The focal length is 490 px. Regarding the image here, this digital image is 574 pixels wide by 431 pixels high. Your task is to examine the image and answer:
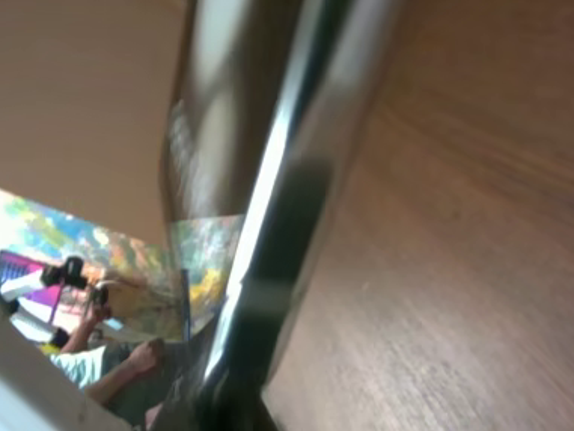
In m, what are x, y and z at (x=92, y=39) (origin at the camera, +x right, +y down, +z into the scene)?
(-0.306, -0.276, 0.740)

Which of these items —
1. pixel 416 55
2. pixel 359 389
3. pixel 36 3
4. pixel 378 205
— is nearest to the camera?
pixel 359 389

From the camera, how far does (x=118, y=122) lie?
78.9 centimetres

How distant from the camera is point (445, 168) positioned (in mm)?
392

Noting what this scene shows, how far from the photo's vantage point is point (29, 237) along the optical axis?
8.209 ft

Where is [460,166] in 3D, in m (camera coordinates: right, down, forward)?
(0.125, -0.036, 0.378)

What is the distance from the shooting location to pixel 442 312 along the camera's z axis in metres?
0.344

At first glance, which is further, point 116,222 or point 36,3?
point 116,222

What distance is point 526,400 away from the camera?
271 mm

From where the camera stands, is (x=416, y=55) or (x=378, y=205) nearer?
(x=378, y=205)

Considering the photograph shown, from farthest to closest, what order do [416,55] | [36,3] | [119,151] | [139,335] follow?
[139,335]
[119,151]
[36,3]
[416,55]

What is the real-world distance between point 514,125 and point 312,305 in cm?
24.6

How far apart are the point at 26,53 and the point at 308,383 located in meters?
0.643

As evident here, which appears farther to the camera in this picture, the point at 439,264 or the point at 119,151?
the point at 119,151

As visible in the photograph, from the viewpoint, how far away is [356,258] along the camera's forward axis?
17.95 inches

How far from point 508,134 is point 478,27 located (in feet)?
0.395

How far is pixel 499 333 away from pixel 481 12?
0.265 meters

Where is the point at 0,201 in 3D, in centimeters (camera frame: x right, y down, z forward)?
(-150.9, -7.7, 240.9)

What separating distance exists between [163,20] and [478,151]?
0.574m

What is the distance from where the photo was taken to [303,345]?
0.488m

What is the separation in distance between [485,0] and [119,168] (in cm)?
60.5

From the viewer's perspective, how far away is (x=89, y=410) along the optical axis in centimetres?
32.9

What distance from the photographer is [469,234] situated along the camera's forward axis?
1.139 ft
